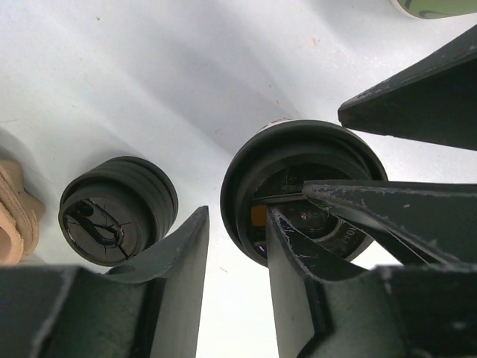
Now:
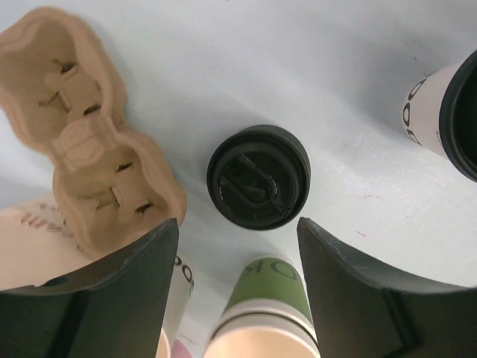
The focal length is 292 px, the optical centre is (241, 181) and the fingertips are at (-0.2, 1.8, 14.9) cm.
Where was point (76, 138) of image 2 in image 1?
out of view
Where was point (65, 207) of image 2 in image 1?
out of view
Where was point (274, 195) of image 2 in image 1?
[121, 240]
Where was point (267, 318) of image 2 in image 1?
out of view
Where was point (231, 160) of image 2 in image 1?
[77, 202]
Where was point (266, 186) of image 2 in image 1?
[114, 230]
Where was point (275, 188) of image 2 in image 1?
[122, 233]
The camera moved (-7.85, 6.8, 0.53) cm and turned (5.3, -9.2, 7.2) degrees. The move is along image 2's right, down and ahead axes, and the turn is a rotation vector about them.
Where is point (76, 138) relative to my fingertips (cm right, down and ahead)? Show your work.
In image 1: out of view, so can't triangulate
Depth by eye ≈ 24.1 cm
Right of the camera = (x - centre x) * depth / focal length = (76 - 241) * 24.1 / 292 = -13.6 cm
Down from the camera = (y - centre y) * depth / focal length = (138 - 181) * 24.1 / 292 = -3.5 cm
From the fingertips = (right, down, depth) - fingertips = (-13.6, -3.5, 24.1) - (-0.2, 1.8, 14.9) = (-13.4, -5.3, 9.2) cm
Is that point where the fingertips would close? no
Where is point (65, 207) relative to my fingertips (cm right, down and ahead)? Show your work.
In image 1: out of view, so can't triangulate
Depth by eye ≈ 25.7 cm
Right of the camera = (x - centre x) * depth / focal length = (65 - 241) * 25.7 / 292 = -15.5 cm
Down from the camera = (y - centre y) * depth / focal length = (207 - 181) * 25.7 / 292 = 2.3 cm
From the fingertips = (right, down, depth) - fingertips = (-15.5, 2.3, 25.7) - (-0.2, 1.8, 14.9) = (-15.3, 0.5, 10.8) cm
Is that point where the fingertips would close? no
